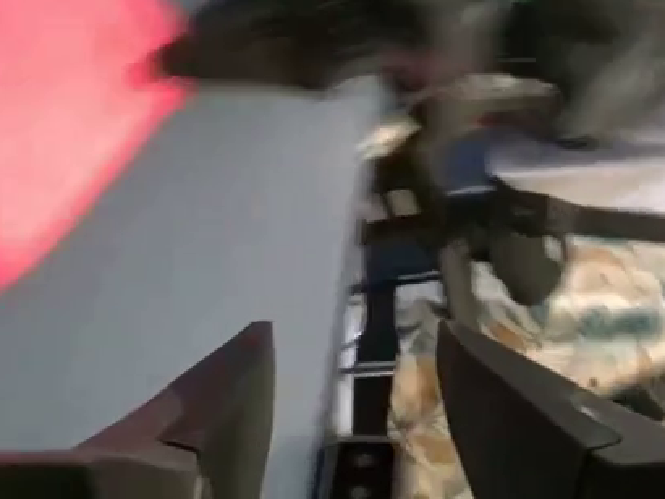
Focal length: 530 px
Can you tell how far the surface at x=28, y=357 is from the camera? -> 16.0 cm, roughly.
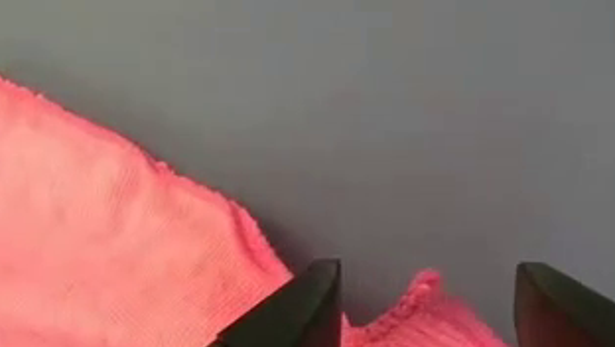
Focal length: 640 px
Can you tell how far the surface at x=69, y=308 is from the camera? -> 25.6 cm, roughly.
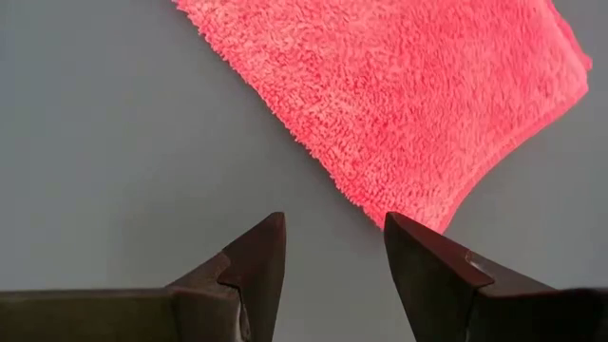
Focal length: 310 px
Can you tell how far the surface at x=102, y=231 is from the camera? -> 13.3 cm, roughly.
